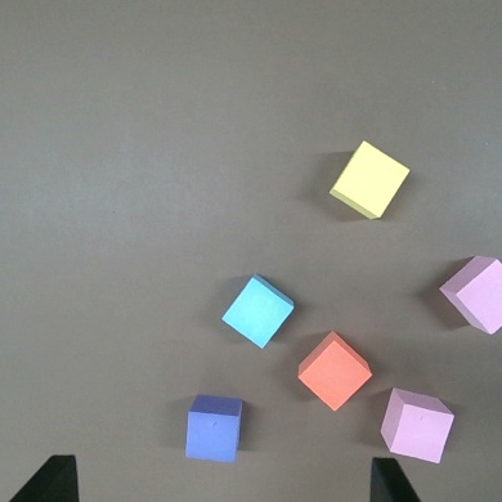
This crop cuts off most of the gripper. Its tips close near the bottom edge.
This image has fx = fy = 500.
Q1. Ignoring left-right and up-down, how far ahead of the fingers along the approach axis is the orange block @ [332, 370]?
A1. It's 16.1 inches.

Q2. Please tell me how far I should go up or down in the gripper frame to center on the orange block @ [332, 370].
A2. It's 2.3 inches down in the gripper's frame.

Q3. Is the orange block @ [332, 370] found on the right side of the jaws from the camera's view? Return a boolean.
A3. true

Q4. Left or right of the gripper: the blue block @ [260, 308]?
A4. The answer is right.

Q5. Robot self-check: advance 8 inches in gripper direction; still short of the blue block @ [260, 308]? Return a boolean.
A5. true

